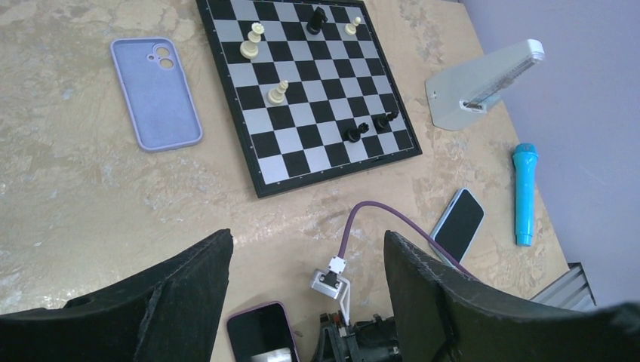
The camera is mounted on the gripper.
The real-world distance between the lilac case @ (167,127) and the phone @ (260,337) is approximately 28.4cm.
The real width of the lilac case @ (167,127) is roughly 7.7cm.
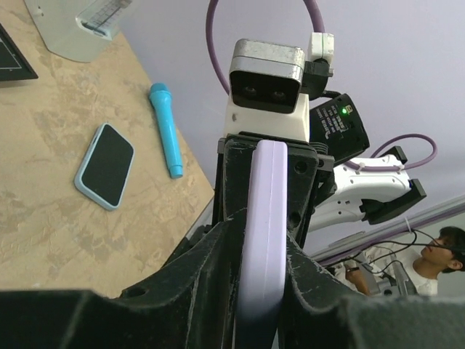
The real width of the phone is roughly 7.7cm.
